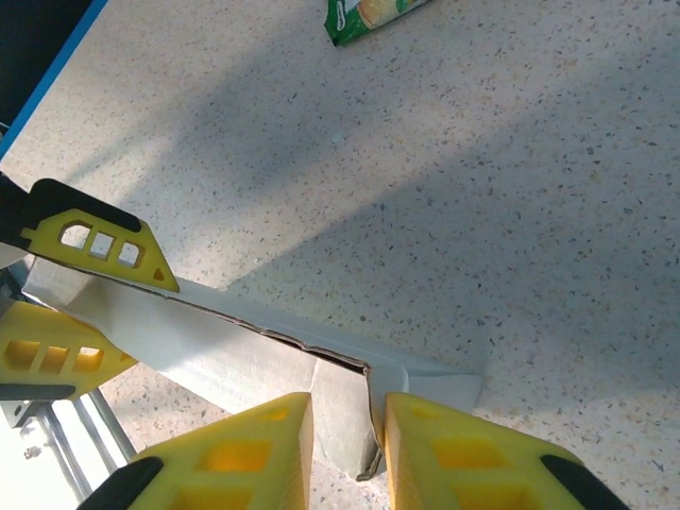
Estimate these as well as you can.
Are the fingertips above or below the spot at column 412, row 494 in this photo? above
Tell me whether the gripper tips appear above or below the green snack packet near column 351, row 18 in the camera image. below
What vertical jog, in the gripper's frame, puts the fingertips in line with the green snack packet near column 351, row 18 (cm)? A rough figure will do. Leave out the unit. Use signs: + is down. -10
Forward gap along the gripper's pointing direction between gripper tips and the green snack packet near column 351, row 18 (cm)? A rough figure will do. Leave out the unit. 30
